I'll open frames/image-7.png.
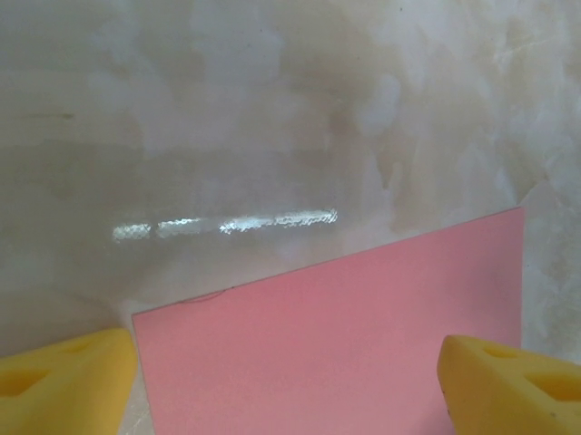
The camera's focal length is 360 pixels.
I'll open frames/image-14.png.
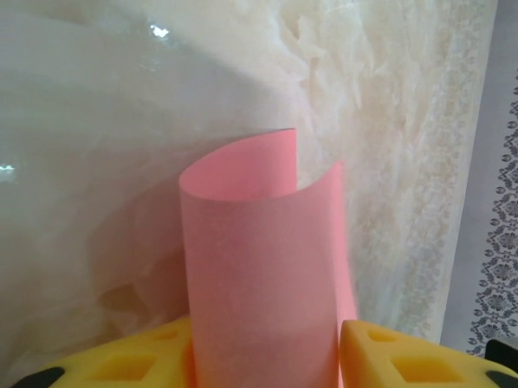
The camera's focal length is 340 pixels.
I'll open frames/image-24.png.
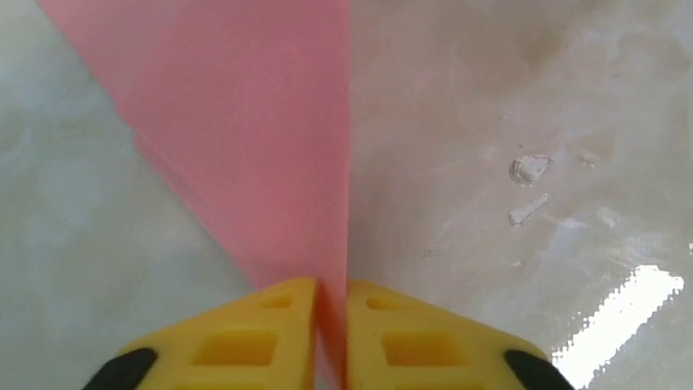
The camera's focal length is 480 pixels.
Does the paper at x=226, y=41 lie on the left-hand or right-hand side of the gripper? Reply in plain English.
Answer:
For the paper at x=226, y=41, it's left.
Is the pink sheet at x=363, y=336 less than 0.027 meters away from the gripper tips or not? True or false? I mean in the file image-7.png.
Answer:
false
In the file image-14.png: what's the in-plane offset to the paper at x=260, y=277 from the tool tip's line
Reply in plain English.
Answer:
0.003 meters to the left and 0.029 meters up should do it.
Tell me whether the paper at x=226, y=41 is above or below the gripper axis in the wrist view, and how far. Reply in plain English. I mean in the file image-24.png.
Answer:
Just 0.038 meters up.
